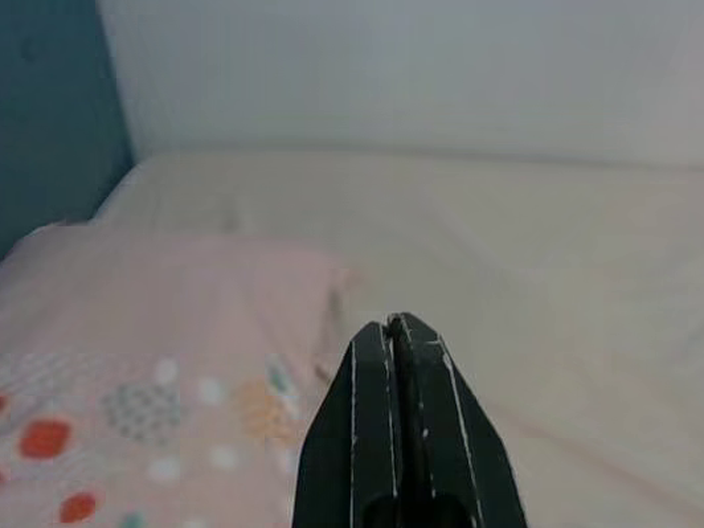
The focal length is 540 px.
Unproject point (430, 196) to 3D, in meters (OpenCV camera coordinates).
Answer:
(0.124, -0.107, 0.849)

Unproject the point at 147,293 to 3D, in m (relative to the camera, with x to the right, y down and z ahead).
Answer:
(-0.186, 0.026, 0.493)

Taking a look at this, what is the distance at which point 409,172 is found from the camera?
89.8 cm

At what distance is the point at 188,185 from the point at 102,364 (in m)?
0.474

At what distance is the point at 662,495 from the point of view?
49.7cm

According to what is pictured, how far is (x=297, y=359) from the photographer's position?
51.2cm

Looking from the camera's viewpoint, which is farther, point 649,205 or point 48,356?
point 649,205

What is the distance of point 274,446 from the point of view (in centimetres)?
42.8

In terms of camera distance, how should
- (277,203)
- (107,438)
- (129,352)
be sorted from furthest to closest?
(277,203) > (129,352) > (107,438)

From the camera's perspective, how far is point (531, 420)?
0.550 metres

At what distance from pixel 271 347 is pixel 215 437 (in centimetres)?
11.4

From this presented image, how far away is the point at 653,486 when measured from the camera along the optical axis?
50.3 centimetres

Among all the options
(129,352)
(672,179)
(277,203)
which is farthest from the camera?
(672,179)

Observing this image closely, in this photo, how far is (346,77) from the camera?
875 millimetres

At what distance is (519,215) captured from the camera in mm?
829

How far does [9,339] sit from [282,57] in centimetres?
59.8

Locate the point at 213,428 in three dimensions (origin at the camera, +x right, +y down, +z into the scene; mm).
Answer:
(-103, 122, 405)

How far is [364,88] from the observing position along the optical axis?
0.886 meters

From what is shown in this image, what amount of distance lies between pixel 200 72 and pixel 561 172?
633 mm

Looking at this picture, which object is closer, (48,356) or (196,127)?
(48,356)

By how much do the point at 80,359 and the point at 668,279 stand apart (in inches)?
29.18

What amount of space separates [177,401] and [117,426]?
0.045 m

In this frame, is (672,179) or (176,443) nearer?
(176,443)
